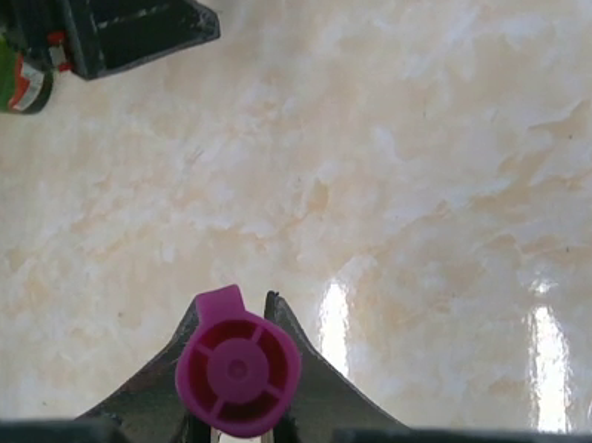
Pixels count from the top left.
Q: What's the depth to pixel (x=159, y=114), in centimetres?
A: Approximately 44.8 centimetres.
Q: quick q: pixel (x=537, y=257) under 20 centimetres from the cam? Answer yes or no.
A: no
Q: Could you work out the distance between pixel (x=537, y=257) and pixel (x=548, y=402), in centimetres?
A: My estimate is 6.8 centimetres.
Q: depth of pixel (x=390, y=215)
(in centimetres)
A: Looks like 32.9 centimetres.
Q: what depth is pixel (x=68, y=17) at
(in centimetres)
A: That's 26.1 centimetres.
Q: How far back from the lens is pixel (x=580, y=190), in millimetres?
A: Depth: 275 millimetres.
